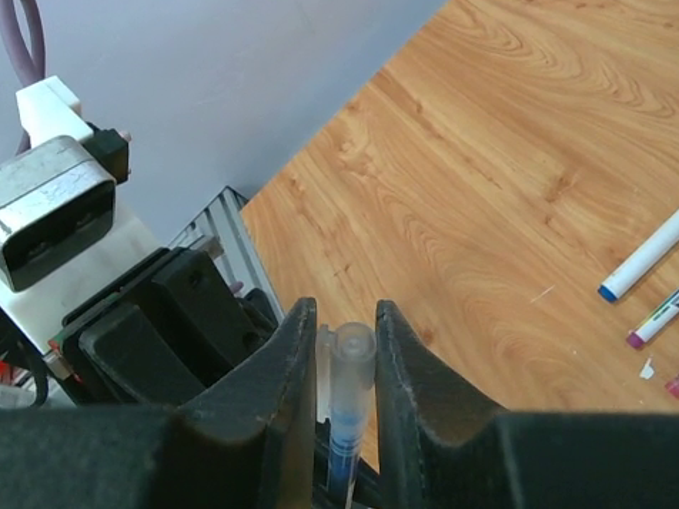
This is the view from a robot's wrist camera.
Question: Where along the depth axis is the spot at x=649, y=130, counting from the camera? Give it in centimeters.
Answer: 43.3 cm or so.

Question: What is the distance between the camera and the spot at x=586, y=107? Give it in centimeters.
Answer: It's about 48.0 cm away.

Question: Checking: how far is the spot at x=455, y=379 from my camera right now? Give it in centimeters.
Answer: Somewhere near 9.2 cm.

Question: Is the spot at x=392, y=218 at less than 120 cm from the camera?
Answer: Yes.

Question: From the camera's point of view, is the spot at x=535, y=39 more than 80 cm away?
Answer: No.

